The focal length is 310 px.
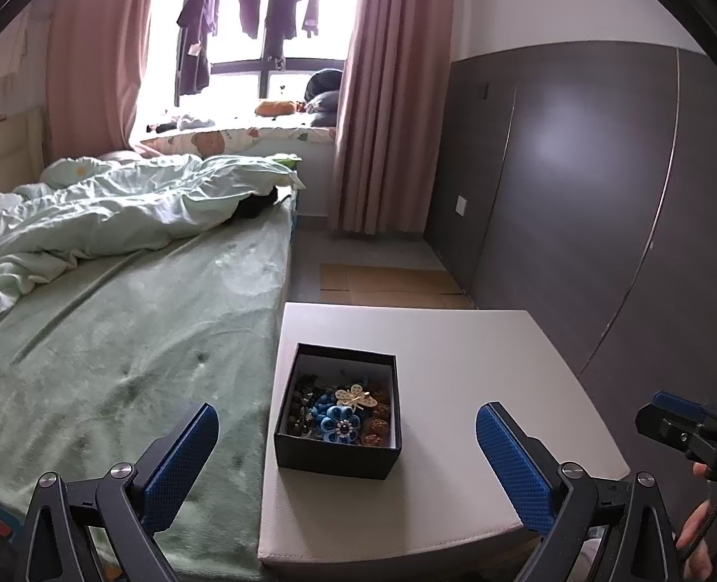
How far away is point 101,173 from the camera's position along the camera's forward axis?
0.869 m

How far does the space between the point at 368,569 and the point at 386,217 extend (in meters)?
1.722

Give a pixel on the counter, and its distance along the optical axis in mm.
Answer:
[468, 366], 392 mm

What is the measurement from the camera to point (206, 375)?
12.74 inches

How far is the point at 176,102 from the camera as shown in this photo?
6.447 feet

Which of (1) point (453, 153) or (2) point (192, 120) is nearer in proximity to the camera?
(1) point (453, 153)

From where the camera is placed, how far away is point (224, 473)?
227 mm

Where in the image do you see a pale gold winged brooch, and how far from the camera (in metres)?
(354, 399), 0.283 metres

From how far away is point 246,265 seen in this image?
22.09 inches

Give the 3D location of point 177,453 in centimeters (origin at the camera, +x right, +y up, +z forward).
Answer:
(-5.2, -4.6, 6.9)

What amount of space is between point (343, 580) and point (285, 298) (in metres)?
0.467

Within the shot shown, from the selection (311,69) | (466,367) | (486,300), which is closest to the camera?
(466,367)

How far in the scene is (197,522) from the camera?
0.179 m

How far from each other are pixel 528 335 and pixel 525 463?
46.0cm

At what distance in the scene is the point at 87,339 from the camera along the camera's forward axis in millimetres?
321

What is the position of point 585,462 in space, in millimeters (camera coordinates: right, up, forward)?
(278, -197, 253)

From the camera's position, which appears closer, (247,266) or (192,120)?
(247,266)

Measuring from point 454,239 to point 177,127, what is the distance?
1.920 metres

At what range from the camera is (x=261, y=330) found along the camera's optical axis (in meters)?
0.415
